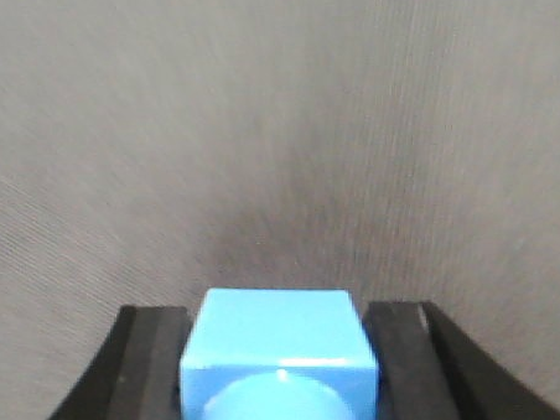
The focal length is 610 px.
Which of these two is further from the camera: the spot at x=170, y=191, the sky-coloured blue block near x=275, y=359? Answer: The spot at x=170, y=191.
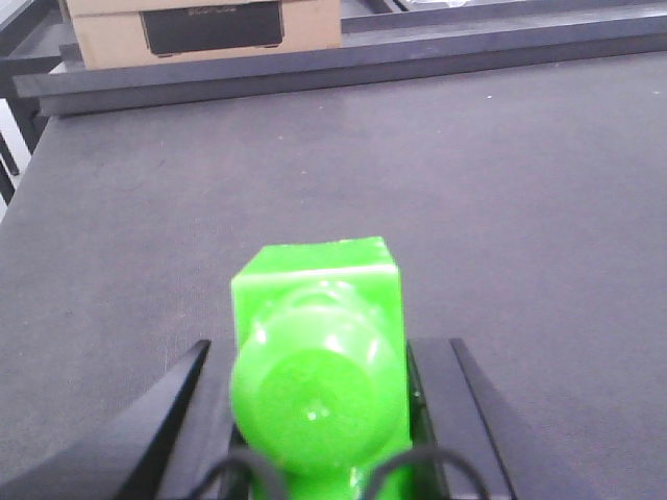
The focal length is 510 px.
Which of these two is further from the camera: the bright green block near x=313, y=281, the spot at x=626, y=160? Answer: The spot at x=626, y=160.
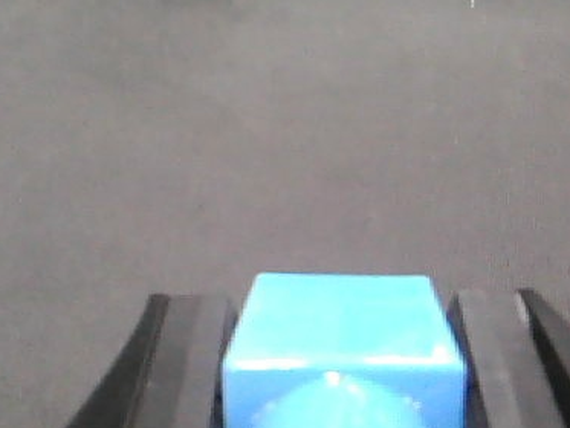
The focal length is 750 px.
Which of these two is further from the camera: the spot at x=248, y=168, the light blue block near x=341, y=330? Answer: The spot at x=248, y=168.
